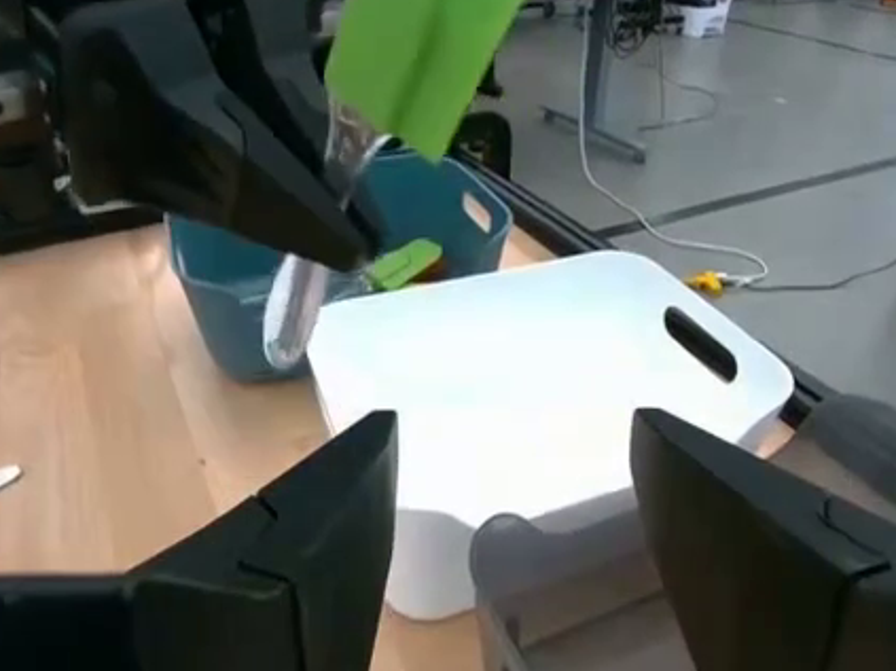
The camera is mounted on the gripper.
The white tray at (515, 358) lies to the gripper's right.
